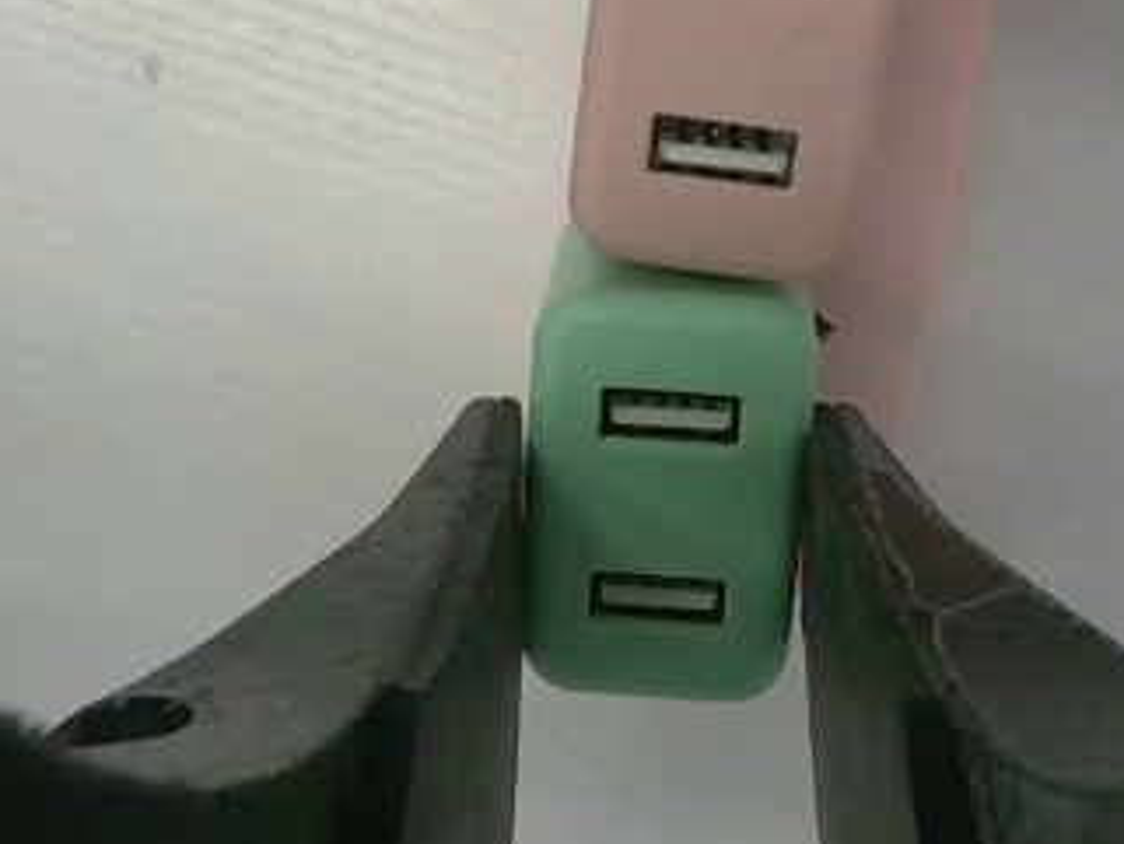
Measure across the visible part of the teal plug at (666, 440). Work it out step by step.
Actual span ~ 4.0 cm
Endpoints: (641, 696), (683, 274)
Apparent span = sqrt((683 - 641)**2 + (696 - 274)**2) = 424 px
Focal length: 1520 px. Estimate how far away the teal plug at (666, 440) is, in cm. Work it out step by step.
Distance = focal length * actual span / apparent span = 1520 * 4.0 / 424 = 14.3 cm
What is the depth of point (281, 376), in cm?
21.4
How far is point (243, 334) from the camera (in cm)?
21.2
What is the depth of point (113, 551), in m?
0.221
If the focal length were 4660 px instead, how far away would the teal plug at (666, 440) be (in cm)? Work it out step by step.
Distance = focal length * actual span / apparent span = 4660 * 4.0 / 424 = 44.0 cm
